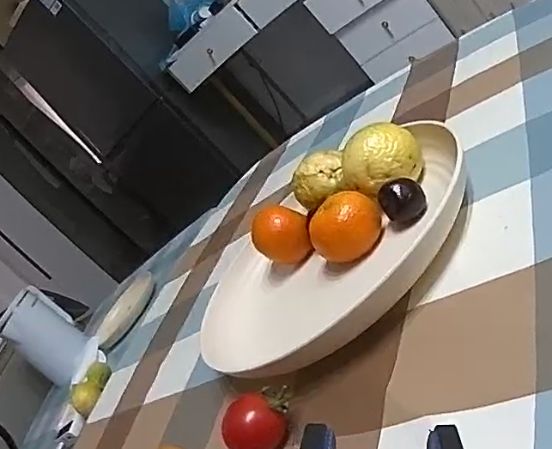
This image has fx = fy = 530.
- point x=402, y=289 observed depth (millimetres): 227
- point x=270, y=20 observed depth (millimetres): 1837
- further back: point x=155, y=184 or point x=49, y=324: point x=155, y=184
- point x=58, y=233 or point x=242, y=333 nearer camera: point x=242, y=333
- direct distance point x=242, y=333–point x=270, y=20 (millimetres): 1711
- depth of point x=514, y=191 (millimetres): 245
